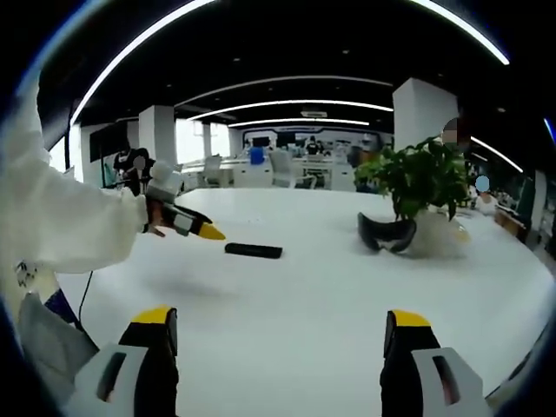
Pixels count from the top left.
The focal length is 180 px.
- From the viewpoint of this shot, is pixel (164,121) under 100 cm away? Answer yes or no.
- No.
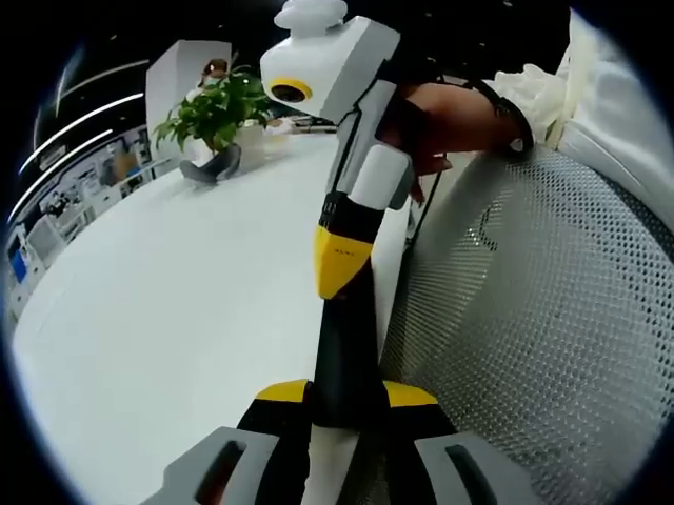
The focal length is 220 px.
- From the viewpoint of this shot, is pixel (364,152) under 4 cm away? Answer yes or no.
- No.
